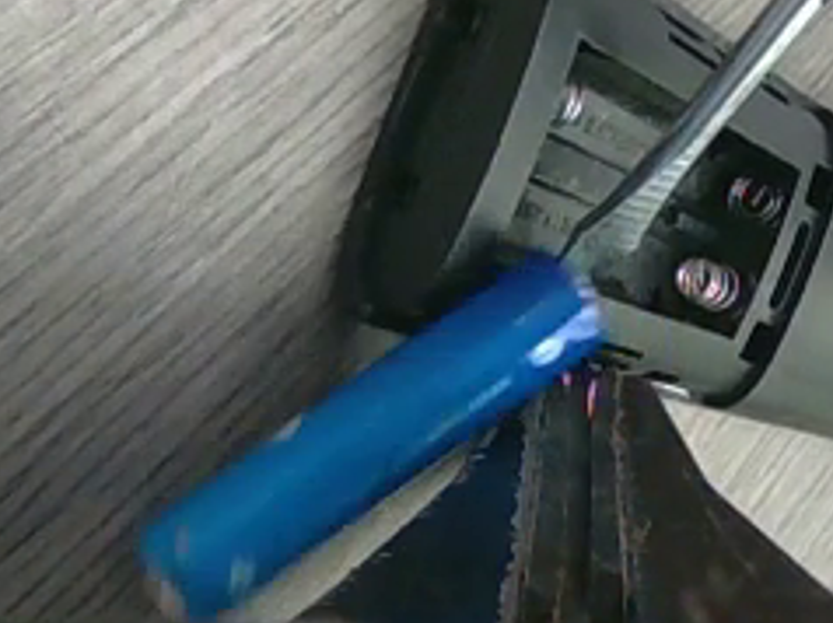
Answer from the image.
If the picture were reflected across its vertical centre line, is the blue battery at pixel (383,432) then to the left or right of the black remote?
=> right
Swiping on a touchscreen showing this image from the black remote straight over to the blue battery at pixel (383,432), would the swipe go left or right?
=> left
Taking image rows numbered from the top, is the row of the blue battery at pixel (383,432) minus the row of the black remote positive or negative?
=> positive
